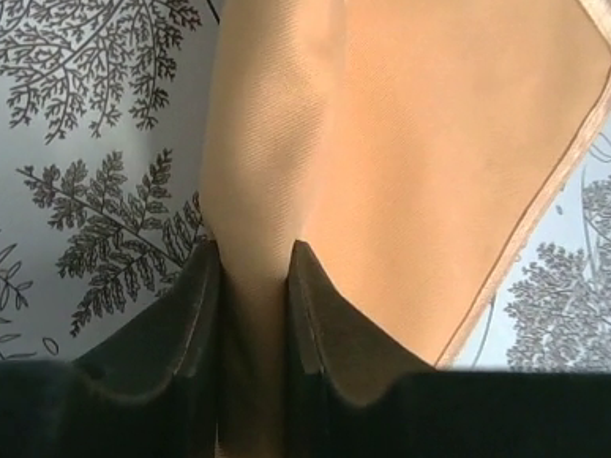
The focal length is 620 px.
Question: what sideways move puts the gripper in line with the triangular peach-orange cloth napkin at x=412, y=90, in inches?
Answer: right: 1.7

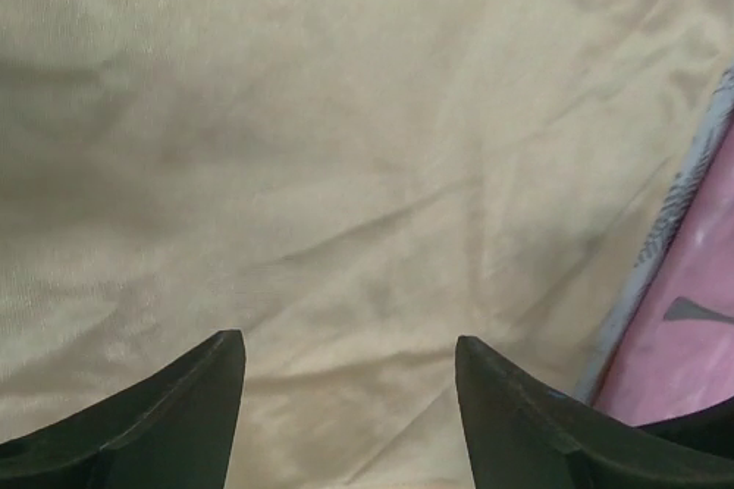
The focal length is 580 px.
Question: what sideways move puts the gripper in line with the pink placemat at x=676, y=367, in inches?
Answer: right: 8.6

